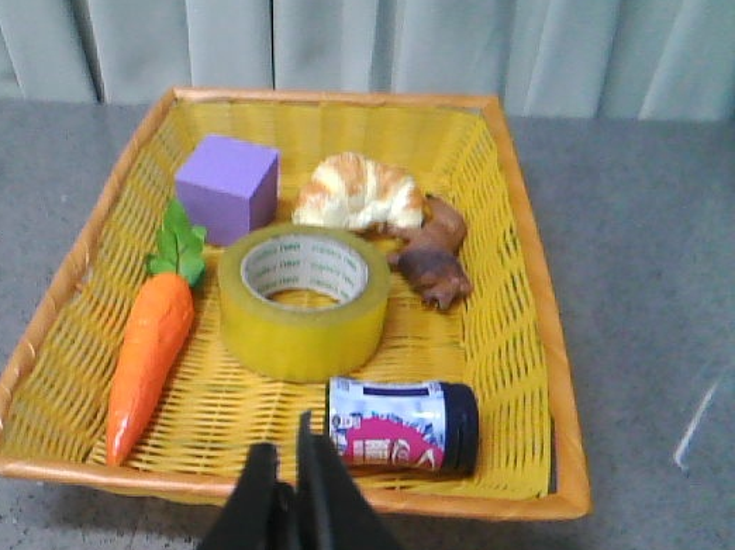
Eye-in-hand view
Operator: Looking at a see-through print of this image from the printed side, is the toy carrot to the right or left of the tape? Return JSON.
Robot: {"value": "left"}
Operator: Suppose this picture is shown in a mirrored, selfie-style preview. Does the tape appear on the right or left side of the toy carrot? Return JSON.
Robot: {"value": "left"}
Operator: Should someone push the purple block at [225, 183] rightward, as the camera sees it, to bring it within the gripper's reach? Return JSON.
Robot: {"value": "yes"}
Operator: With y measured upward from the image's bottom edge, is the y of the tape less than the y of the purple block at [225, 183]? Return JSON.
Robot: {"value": "yes"}
